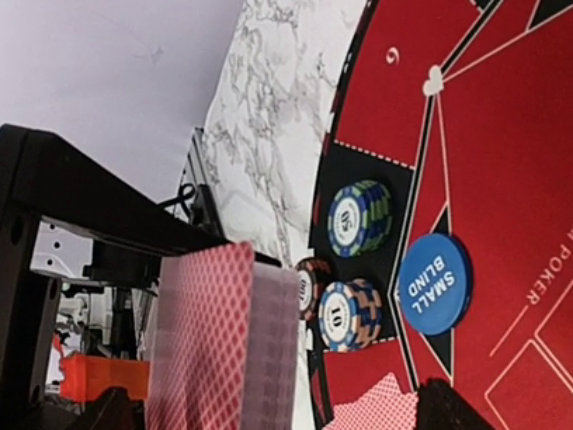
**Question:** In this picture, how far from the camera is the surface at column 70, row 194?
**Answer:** 116 mm

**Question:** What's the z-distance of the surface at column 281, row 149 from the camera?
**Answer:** 406 mm

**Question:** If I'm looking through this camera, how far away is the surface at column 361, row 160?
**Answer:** 292 mm

